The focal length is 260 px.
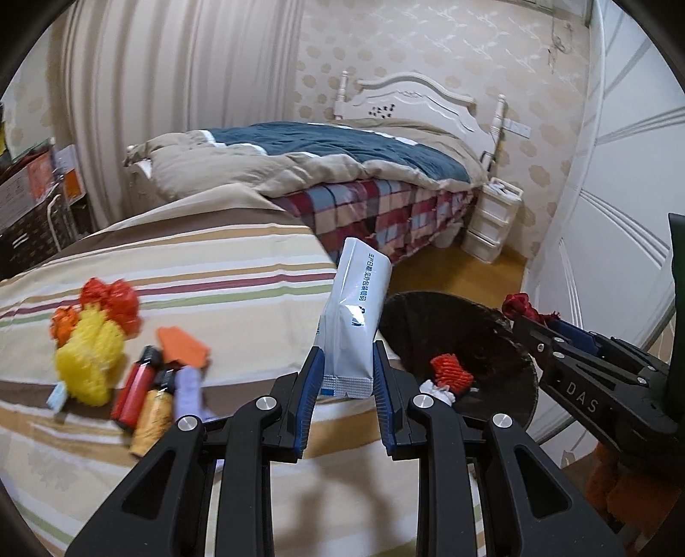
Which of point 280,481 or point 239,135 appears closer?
point 280,481

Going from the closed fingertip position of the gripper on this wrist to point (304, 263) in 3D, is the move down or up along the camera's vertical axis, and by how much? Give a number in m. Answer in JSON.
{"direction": "up", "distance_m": 0.063}

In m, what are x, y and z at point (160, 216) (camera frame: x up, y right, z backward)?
(0.107, -0.276, -0.314)

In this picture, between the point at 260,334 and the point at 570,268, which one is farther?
the point at 570,268

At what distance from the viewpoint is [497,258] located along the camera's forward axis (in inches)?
71.70

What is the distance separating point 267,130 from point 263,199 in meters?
1.205

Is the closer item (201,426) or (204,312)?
(201,426)

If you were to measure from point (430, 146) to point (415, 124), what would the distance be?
1.320 feet

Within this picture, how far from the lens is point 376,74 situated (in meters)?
1.861

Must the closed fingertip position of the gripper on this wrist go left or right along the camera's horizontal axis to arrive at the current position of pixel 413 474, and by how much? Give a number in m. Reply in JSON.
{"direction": "right", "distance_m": 0.045}

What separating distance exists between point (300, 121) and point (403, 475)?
285.5cm

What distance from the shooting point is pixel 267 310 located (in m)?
0.233

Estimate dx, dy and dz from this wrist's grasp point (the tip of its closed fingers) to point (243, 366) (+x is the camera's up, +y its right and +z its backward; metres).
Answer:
(-0.025, -0.077, -0.054)

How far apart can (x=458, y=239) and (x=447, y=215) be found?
57.9cm

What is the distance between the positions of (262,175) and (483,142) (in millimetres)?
1886

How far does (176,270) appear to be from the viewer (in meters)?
0.261

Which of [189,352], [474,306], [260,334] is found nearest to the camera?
[189,352]

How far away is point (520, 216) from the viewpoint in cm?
168.1

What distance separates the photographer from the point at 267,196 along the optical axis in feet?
1.579

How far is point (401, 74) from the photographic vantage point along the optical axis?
1.669 metres

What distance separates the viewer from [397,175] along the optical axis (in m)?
0.744

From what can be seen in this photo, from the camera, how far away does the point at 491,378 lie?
0.369m

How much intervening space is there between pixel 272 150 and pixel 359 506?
0.766m

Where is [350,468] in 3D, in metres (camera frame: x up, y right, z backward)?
(-0.112, 0.004, -0.135)

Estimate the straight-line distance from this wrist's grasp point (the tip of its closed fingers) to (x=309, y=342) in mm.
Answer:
86

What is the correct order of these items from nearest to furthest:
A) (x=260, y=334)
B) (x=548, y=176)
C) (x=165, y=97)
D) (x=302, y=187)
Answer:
(x=260, y=334), (x=302, y=187), (x=165, y=97), (x=548, y=176)

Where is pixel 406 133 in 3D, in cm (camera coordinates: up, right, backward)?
(110.7, 44.9, -161.5)
